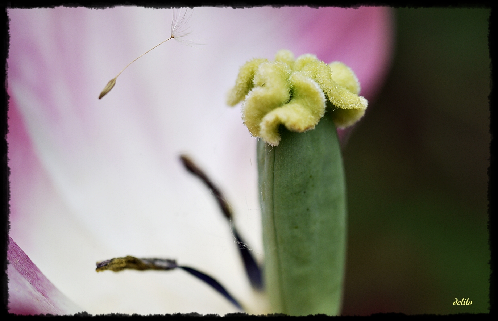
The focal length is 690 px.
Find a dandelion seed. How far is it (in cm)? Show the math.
Position in the image: (175, 34)
Edge pixels: (98, 96), (192, 12)
Size in the image = √((192 − 98)² + (96 − 12)²) = 126 px
Real size ≈ 1.3 cm
Distance = focal length × real size ÷ size in the image = 690 × 1.3 ÷ 126 = 7.1 cm
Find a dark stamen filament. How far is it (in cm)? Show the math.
Position in the image: (227, 213)
Edge pixels: (185, 154), (262, 288)
Size in the image = √((262 − 185)² + (288 − 154)²) = 155 px
Real size ≈ 1.9 cm
Distance = focal length × real size ÷ size in the image = 690 × 1.9 ÷ 155 = 8.5 cm
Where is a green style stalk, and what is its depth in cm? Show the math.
Position in the image: (299, 174)
Edge pixels: (290, 52), (307, 313)
Size in the image = √((307 − 290)² + (313 − 52)²) = 262 px
Real size ≈ 2.5 cm
Distance = focal length × real size ÷ size in the image = 690 × 2.5 ÷ 262 = 6.6 cm
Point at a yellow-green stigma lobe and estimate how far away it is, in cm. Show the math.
Position in the image: (295, 94)
Edge pixels: (227, 97), (363, 97)
Size in the image = 363 − 227 = 136 px
Real size ≈ 1.3 cm
Distance = focal length × real size ÷ size in the image = 690 × 1.3 ÷ 136 = 6.6 cm
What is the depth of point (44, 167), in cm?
8.3
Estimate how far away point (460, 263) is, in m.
0.109
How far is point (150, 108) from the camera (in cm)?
9.5
